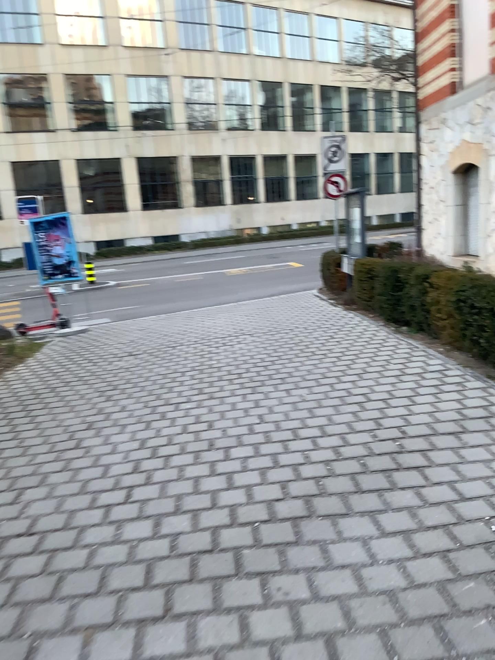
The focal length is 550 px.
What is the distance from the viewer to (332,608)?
2.12 meters

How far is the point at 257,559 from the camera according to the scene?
247 centimetres

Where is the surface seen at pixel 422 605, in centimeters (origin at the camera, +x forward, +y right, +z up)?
(210, 67, -108)

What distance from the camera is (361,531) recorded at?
2633 mm

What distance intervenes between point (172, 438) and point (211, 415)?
51 cm

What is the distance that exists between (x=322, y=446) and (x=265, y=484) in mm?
614

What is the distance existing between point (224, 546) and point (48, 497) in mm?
1267

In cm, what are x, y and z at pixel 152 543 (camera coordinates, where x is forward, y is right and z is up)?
(266, -46, -107)

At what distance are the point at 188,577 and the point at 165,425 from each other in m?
1.99

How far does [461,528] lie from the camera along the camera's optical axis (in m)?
2.58

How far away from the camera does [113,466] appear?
361cm

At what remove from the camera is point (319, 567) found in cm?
238

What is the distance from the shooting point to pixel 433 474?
3.09 m

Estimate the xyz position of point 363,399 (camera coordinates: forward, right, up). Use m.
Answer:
(4.43, 0.95, -0.62)

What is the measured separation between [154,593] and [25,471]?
177 centimetres

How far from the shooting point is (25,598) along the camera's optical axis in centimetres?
235

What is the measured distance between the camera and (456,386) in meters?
4.55
